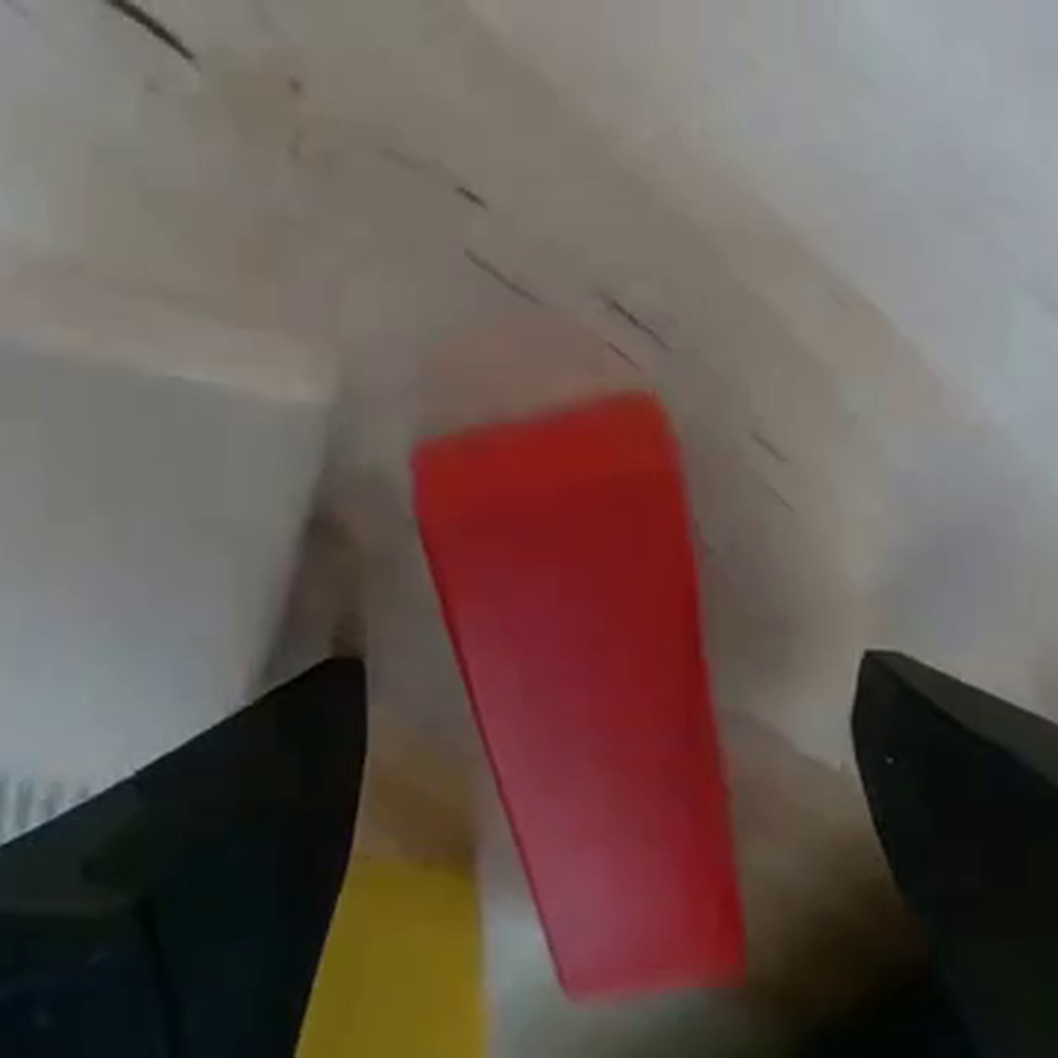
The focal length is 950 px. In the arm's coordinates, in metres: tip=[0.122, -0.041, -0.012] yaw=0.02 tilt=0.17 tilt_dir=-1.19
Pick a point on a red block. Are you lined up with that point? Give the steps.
Red block: at (577, 692)
Where the gripper would land: (612, 701)
Offset right in the image ≈ -0.005 m
Offset up in the image ≈ 0.009 m
Image right, in the arm's axes = (cos(yaw), sin(yaw)) = (cos(0.02), sin(0.02)) = (1.000, 0.020)
Image up, in the arm's axes = (-sin(yaw), cos(yaw)) = (-0.020, 1.000)
Move = offset right · image right + offset up · image up = -0.005 · (1.000, 0.020) + 0.009 · (-0.020, 1.000) = (-0.005, 0.009) m
Target = tip + move = (0.122, -0.041) + (-0.005, 0.009) = (0.117, -0.032) m
Length of the move = √((-0.005)² + 0.009²) = 0.010 m
Lined up (within 0.02 m)? 0.010 < 0.02, so yes
